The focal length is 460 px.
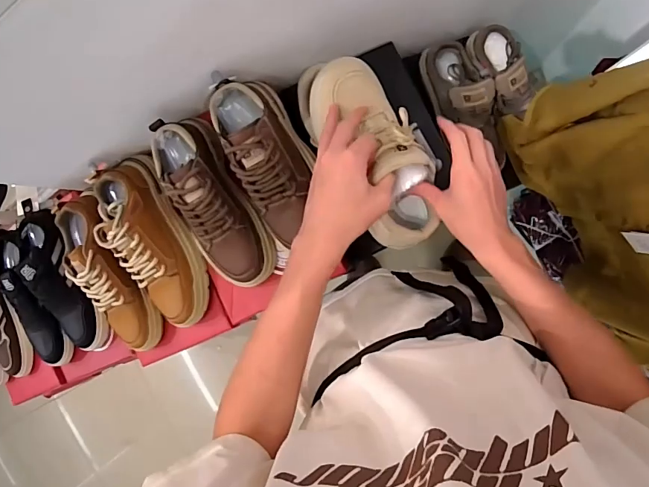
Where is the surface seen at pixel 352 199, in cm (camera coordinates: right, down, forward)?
(2.9, -4.6, 48.0)

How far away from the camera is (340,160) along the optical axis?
1.602 ft

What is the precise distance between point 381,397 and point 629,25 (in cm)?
103.0

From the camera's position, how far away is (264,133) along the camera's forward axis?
0.576 metres

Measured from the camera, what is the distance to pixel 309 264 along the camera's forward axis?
0.476 m

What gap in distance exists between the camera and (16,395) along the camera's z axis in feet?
2.756

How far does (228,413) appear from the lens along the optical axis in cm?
46.0

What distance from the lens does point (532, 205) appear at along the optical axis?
1307mm

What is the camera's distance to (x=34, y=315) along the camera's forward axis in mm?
728

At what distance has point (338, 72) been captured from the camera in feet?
1.864

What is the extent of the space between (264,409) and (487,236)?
0.314 metres

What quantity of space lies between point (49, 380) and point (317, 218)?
707 millimetres

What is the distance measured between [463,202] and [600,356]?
0.770 feet

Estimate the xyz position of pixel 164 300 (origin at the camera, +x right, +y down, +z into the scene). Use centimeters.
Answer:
(-25.5, 8.6, 69.2)

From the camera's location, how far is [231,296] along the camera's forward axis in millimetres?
712

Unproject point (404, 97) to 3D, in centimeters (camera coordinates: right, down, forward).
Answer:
(12.6, -24.1, 72.4)

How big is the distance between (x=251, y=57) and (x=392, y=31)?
0.263 metres
